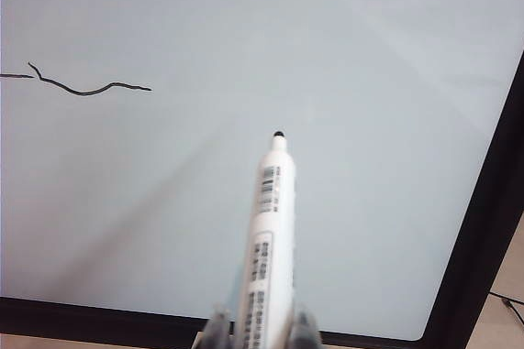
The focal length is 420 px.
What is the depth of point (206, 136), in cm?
32.3
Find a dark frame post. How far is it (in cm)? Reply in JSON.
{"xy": [514, 153], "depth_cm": 30.9}
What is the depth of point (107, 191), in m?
0.348
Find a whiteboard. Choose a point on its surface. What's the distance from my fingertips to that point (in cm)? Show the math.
Where the fingertips would meet: pixel (259, 323), depth ≈ 9.6 cm
Whiteboard: pixel (276, 25), depth ≈ 28.5 cm
Forward = object depth - fingertip depth = 28.5 - 9.6 = 18.9 cm
Right of the fingertips ≈ -0.6 cm
Down from the fingertips ≈ -13.0 cm
Total distance = √(forward² + right² + down²) = √(18.9² + (-0.6)² + (-13.0)²) = 22.9 cm
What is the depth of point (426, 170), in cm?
32.9
